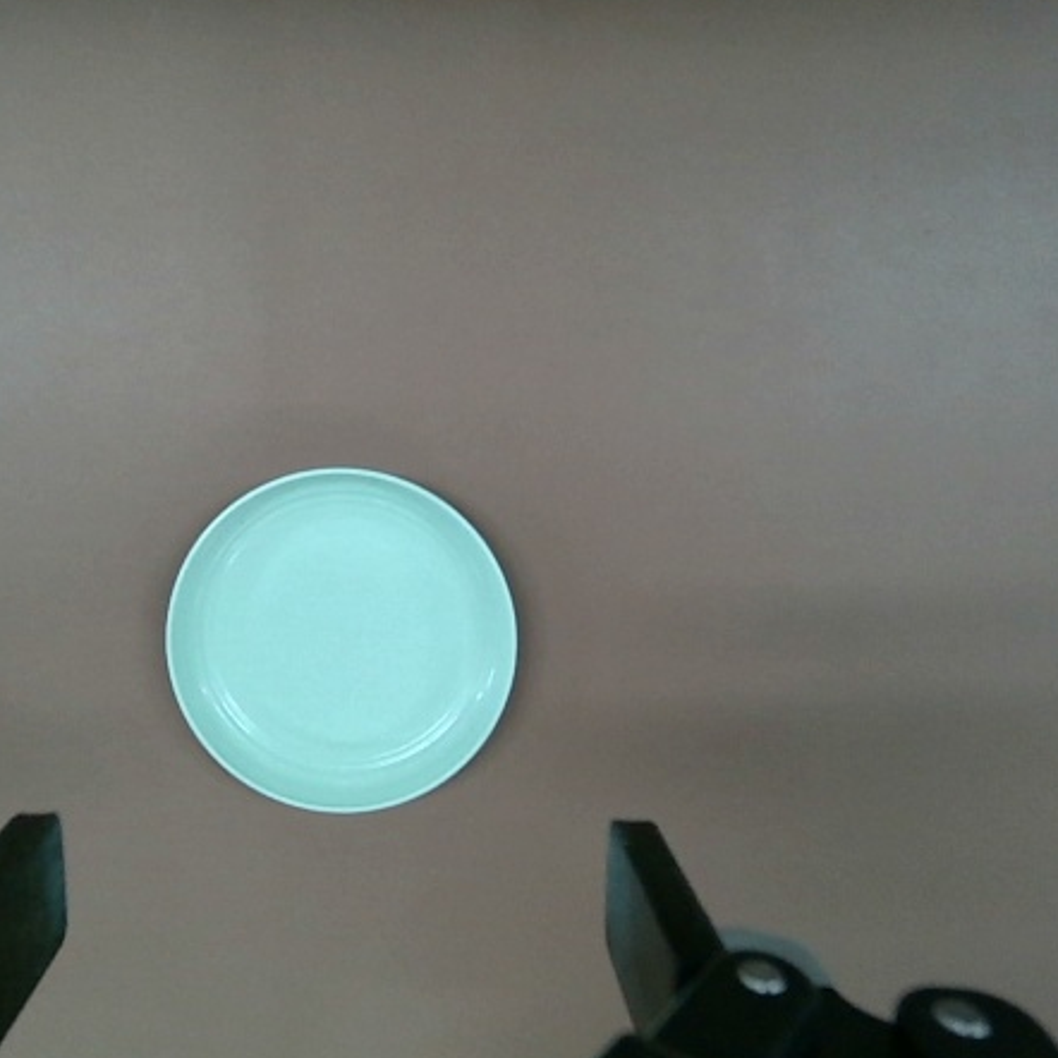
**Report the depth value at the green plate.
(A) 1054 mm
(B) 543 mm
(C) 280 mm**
B

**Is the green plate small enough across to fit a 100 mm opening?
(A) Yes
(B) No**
B

